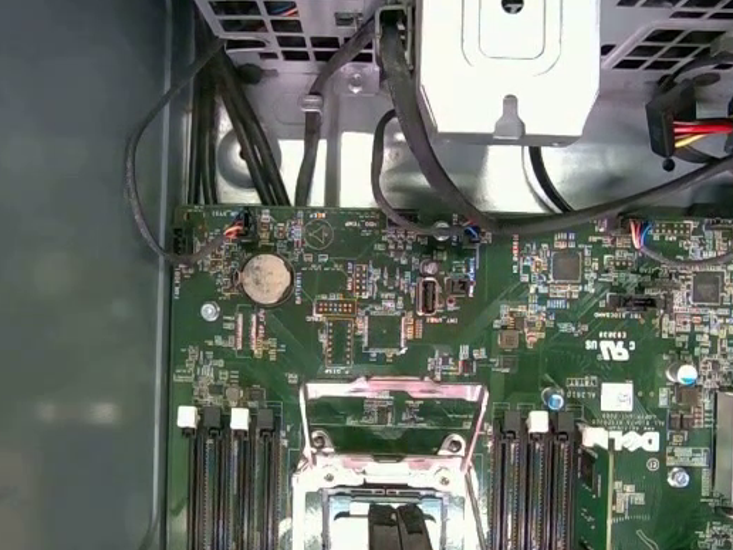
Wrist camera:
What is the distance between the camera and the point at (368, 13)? 19.6 centimeters.
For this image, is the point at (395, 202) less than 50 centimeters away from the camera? Yes.
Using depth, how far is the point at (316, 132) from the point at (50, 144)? 12.0 centimeters.
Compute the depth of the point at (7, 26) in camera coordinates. 13.0 centimeters.
